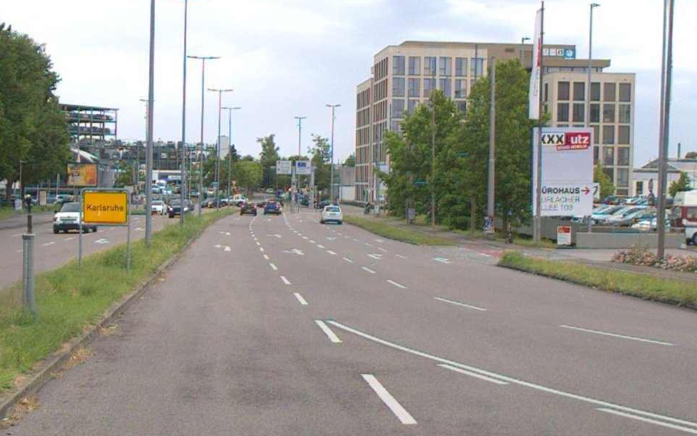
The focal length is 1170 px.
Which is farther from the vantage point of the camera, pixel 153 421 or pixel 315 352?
pixel 315 352

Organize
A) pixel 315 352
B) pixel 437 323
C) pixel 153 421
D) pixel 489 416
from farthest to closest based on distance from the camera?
pixel 437 323, pixel 315 352, pixel 489 416, pixel 153 421

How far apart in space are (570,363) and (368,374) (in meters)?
2.94

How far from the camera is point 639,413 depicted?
9972 mm

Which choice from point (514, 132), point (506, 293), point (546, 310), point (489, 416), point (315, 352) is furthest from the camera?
point (514, 132)

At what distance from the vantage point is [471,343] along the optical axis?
51.3 ft

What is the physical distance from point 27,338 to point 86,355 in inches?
31.4

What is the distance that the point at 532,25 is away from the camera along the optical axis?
5884 cm

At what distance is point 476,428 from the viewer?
8.92 meters

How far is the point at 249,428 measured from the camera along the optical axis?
8.62 metres

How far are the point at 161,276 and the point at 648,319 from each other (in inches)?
427

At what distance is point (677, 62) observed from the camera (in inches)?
1648

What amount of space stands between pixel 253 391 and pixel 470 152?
6176 cm

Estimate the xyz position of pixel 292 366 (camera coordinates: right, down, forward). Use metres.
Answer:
(-0.59, 1.49, 12.35)

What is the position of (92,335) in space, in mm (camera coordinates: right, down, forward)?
(-2995, 1307, 13575)

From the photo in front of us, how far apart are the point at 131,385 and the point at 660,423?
460 centimetres

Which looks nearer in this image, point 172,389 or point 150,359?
point 172,389

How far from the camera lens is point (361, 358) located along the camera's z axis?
43.8 ft

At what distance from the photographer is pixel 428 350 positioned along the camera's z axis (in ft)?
47.5

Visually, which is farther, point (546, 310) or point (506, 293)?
point (506, 293)

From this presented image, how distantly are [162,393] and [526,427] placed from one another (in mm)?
3180

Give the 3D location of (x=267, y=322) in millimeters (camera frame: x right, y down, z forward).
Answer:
(-1206, 1477, 17442)

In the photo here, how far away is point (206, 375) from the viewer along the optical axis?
37.4 feet
